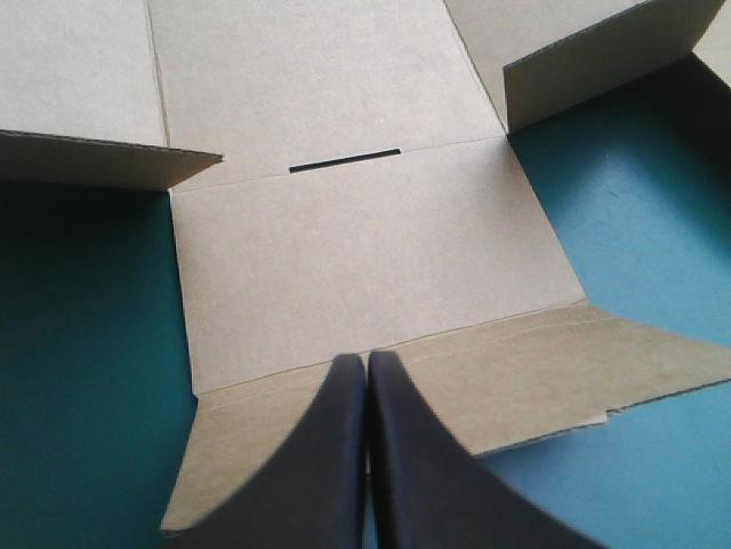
the narrow slit seen at 392,151 forward separation from the fingertips along the approach axis - 19.7 centimeters.
the narrow slit seen at 392,151 offset above or below gripper aim (wrist camera) - 1.3 centimeters up.
the narrow slit seen at 392,151 left-right offset from the gripper axis - 1.7 centimeters to the right.
